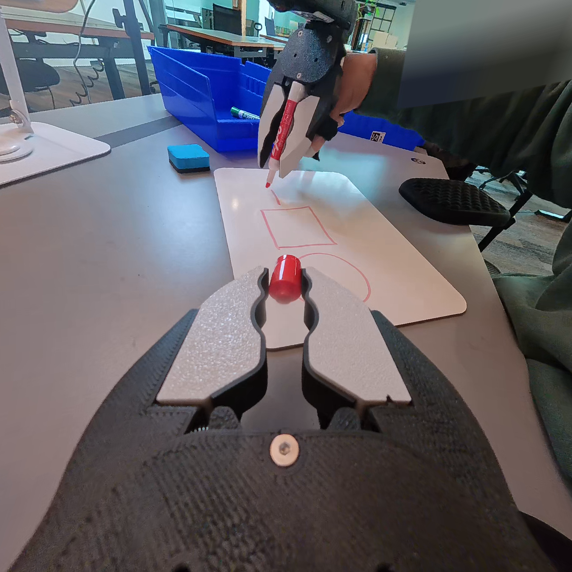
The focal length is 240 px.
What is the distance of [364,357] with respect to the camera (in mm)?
76

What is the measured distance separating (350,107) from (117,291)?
0.346 m

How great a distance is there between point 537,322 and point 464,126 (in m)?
0.265

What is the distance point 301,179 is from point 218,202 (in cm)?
15.9

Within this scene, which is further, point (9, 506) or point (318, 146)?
point (318, 146)

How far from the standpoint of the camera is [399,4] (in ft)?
15.669

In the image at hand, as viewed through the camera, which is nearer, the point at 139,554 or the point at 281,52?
the point at 139,554

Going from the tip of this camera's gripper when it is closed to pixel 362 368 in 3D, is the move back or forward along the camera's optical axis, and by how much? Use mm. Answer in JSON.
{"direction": "back", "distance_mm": 72}

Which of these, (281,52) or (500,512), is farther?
(281,52)

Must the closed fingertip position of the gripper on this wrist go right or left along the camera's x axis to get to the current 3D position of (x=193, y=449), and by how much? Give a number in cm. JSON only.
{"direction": "left", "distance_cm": 1.9}

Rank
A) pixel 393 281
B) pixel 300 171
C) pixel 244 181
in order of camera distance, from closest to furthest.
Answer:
pixel 393 281 → pixel 244 181 → pixel 300 171

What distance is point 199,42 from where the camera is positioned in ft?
8.936

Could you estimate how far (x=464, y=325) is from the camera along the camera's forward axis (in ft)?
0.751

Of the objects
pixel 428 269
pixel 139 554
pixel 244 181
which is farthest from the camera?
pixel 244 181

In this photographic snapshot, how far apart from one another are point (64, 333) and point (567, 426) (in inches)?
13.59

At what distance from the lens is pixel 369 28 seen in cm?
461.4

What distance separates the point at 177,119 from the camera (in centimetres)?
51.3

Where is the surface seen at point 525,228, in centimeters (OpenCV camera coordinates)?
(221.2, -53.0, 221.8)

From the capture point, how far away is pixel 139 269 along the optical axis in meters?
0.215

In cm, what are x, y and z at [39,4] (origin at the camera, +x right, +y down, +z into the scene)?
(-27.2, -31.1, 26.5)

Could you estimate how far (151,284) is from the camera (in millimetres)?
206

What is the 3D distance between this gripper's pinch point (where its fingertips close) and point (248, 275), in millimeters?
33

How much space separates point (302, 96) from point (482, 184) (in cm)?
347.8

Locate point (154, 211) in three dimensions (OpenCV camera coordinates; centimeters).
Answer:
(-15.2, -8.6, 27.7)

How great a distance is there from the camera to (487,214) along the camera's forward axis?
1.246 feet

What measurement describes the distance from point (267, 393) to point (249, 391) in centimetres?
9.8

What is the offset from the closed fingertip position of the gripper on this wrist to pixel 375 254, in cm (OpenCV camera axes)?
(10.6, -2.8, 14.0)
